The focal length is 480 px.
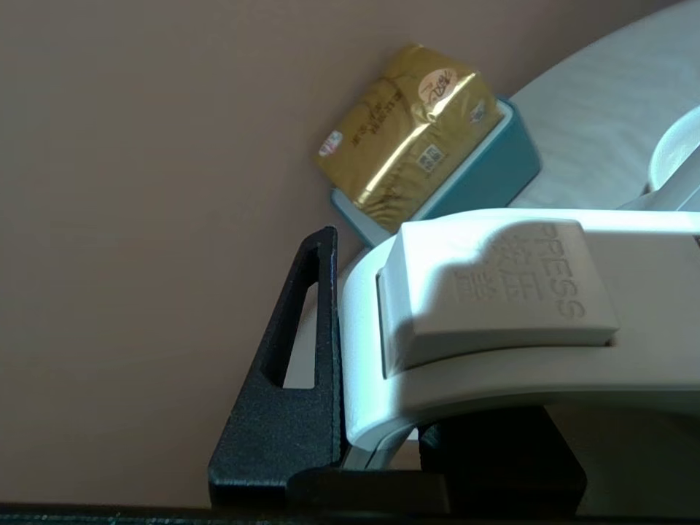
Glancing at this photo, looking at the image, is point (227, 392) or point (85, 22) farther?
point (227, 392)

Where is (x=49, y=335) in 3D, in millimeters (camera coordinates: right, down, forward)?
(-277, 67, 425)

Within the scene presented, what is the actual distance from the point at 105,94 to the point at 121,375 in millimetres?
300

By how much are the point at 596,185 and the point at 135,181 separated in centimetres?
41.8

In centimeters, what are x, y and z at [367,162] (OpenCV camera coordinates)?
(1.5, -8.7, 42.2)

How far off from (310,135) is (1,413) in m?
0.404

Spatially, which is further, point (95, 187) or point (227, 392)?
point (227, 392)

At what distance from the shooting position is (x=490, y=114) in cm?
41.8

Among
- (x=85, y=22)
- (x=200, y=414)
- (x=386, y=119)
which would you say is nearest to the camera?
(x=85, y=22)

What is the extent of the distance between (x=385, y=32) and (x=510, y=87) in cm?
20.5

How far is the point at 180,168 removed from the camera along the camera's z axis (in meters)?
0.402

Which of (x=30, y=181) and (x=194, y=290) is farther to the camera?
(x=194, y=290)

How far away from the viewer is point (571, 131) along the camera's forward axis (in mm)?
500

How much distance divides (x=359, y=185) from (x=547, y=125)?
9.46 inches

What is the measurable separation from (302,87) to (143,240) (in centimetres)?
19.8

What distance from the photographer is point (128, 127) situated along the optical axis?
0.360 m

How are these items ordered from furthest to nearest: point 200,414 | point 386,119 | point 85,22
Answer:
point 200,414 → point 386,119 → point 85,22

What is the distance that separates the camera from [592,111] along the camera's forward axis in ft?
1.628

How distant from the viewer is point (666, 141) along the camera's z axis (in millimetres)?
340

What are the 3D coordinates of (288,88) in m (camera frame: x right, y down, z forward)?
(-0.054, -0.151, 0.415)

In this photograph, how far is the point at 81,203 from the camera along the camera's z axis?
0.373 metres

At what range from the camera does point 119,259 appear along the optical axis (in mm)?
420

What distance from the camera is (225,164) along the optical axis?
42.4 centimetres
